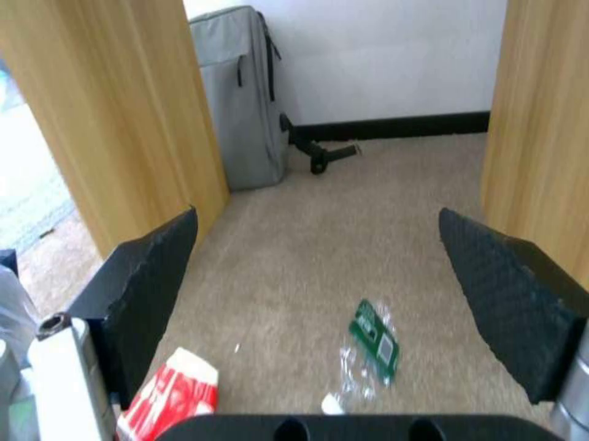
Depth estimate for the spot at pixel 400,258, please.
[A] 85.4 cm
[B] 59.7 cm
B

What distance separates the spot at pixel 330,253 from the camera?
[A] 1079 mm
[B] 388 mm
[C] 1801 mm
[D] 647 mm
D

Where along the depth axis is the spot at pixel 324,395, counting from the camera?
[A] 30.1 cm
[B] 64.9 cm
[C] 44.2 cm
C

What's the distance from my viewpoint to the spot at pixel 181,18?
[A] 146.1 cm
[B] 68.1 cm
B

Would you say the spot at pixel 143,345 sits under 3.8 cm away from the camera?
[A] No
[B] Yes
A

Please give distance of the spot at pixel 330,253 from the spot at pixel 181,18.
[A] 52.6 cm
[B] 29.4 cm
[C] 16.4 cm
A

